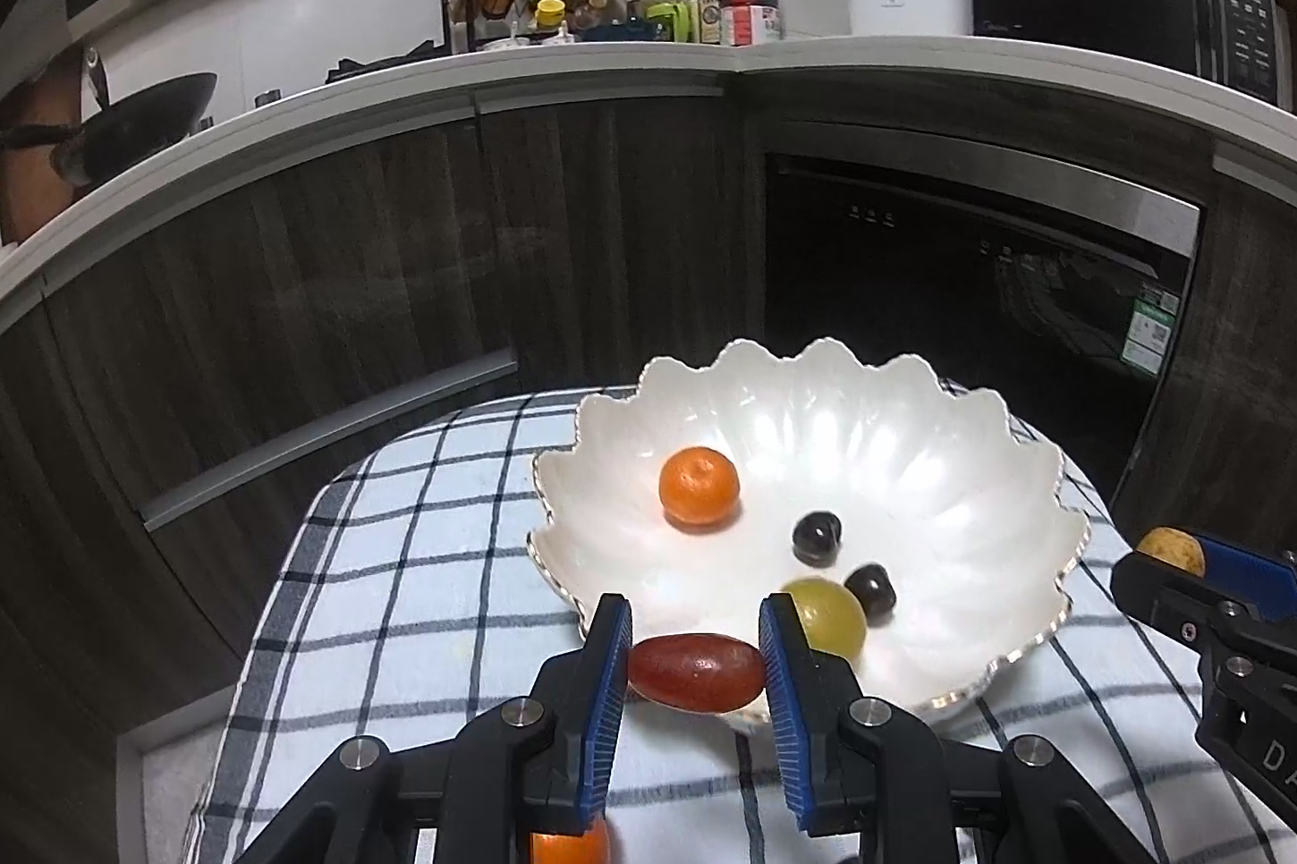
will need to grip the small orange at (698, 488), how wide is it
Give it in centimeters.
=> 5 centimeters.
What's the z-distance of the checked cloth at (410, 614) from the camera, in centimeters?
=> 28 centimeters.
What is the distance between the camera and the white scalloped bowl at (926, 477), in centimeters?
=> 33 centimeters.
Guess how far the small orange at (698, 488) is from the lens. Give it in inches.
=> 12 inches.
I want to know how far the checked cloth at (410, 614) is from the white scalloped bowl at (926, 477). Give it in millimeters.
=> 327 millimeters.
